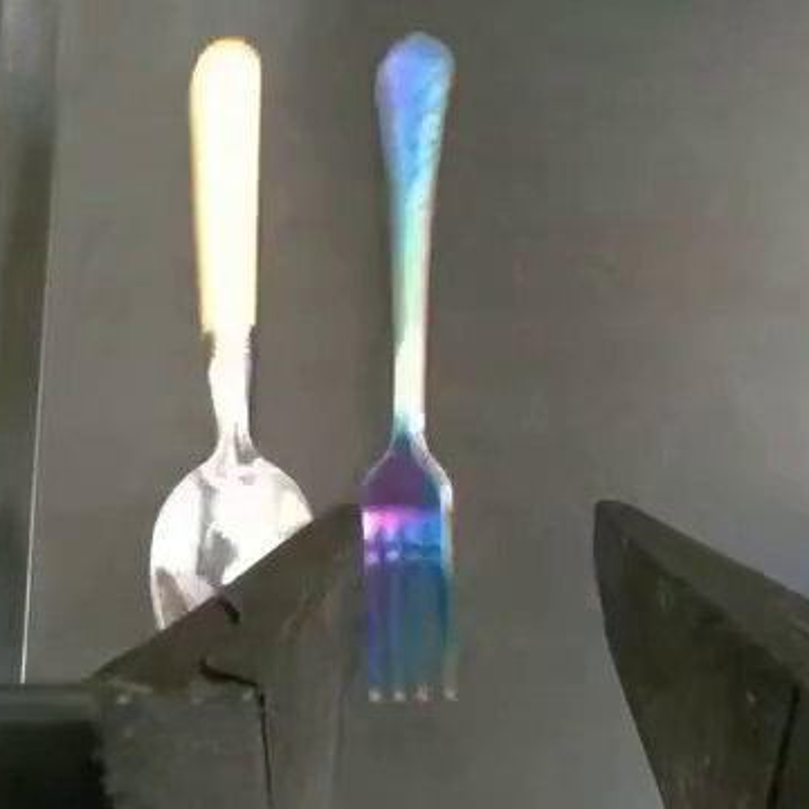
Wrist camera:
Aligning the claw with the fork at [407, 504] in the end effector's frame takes 1.3 cm to the left and 4.4 cm down.
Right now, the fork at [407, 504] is 10.1 cm from the gripper tips.
